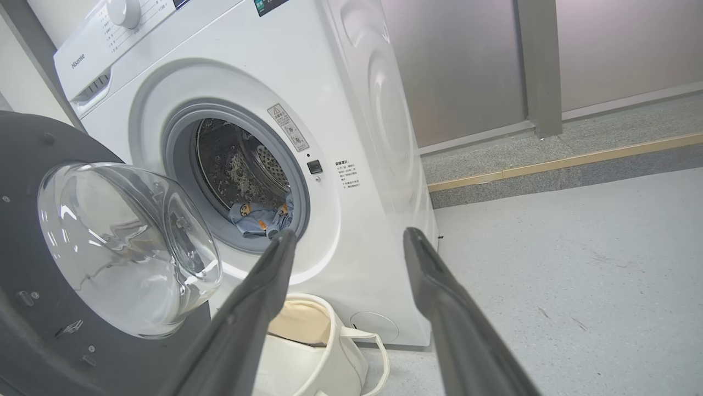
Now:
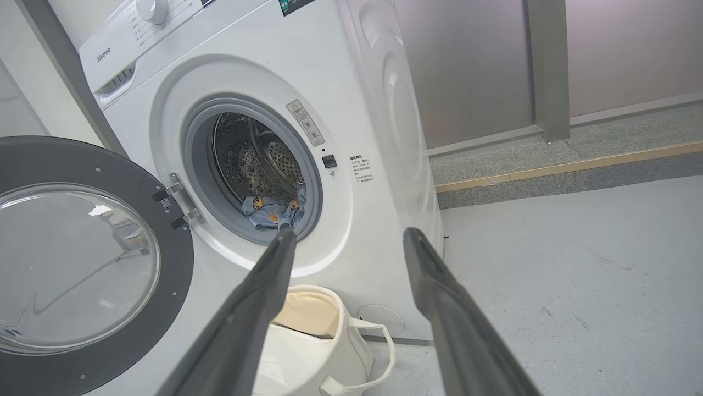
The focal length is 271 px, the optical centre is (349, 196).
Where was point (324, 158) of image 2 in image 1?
[309, 164]
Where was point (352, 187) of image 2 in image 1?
[339, 194]
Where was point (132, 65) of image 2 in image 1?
[107, 71]
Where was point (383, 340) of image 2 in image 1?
[377, 348]
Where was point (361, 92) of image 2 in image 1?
[344, 94]
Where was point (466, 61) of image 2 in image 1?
[456, 58]
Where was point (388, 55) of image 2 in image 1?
[373, 55]
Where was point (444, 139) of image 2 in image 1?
[435, 137]
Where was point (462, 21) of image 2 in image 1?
[452, 17]
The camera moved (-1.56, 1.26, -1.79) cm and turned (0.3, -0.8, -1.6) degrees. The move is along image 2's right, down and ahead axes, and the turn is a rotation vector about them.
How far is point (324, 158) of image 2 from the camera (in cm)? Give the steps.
Match in image 1: (309, 164)
Lens distortion: small
Without the rotation = (309, 164) rotated by (-0.3, 0.8, 1.6) degrees = (314, 164)
Parallax in x = 314 - 324 = -10 px
Pixels from centre = 314 - 349 = -35 px
Depth = (focal length × move right - pixels from centre × move ahead) / parallax = (271 × (-1.56) - (-35) × (-1.79)) / (-10) = (-422.76 - 62.65) / (-10) = -485.41 / (-10) = 48.5 cm
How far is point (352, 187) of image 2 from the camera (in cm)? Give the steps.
Match in image 1: (339, 194)
Lens distortion: small
Without the rotation = (339, 194) rotated by (-0.3, 0.8, 1.6) degrees = (343, 195)
Parallax in x = 343 - 352 = -9 px, too small to triangulate
Estimated depth ≈ 47.6 cm
